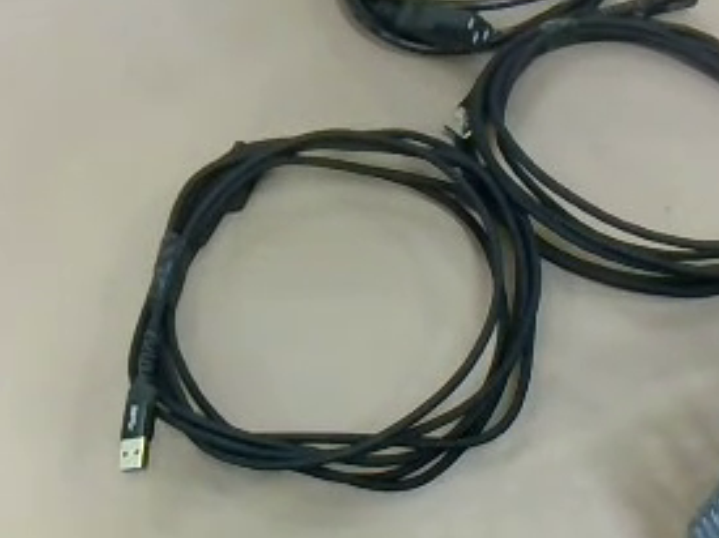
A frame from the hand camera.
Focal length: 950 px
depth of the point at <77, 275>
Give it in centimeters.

roughly 41.8cm

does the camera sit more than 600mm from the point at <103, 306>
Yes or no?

no

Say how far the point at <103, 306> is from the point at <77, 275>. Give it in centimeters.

roughly 2.2cm

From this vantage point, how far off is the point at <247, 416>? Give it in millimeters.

roughly 380mm

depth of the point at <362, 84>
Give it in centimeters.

roughly 45.9cm

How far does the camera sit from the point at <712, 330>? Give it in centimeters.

roughly 38.7cm

